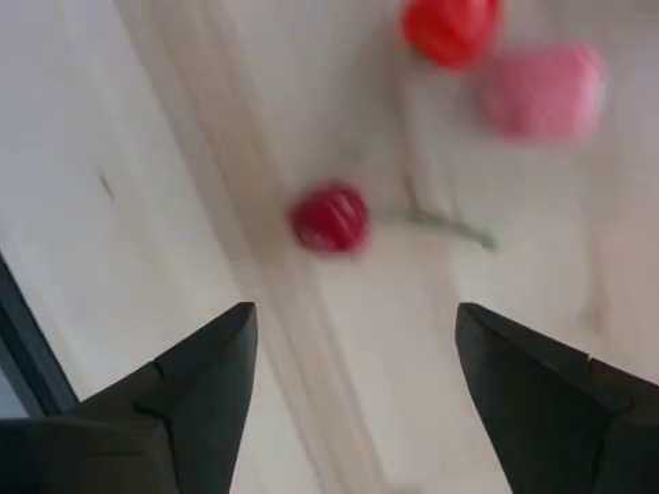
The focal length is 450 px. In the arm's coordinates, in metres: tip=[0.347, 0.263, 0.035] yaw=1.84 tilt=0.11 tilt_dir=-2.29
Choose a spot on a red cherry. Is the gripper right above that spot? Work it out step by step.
Red cherry: at (330, 214)
Going straight down, the gripper lands at: (367, 273)
Offset right in the image ≈ -0.011 m
Offset up in the image ≈ 0.023 m
Image right, in the arm's axes = (cos(yaw), sin(yaw)) = (cos(1.84), sin(1.84)) = (-0.266, 0.964)
Image up, in the arm's axes = (-sin(yaw), cos(yaw)) = (-0.964, -0.266)
Move = offset right × image right + offset up × image up = -0.011 × (-0.266, 0.964) + 0.023 × (-0.964, -0.266) = (-0.019, -0.017) m
Goal = tip + move = (0.347, 0.263) + (-0.019, -0.017) = (0.328, 0.246) m
Length of the move = √((-0.019)² + (-0.017)²) = 0.025 m
Lined up (within 0.02 m)? 0.025 ≥ 0.02, so no
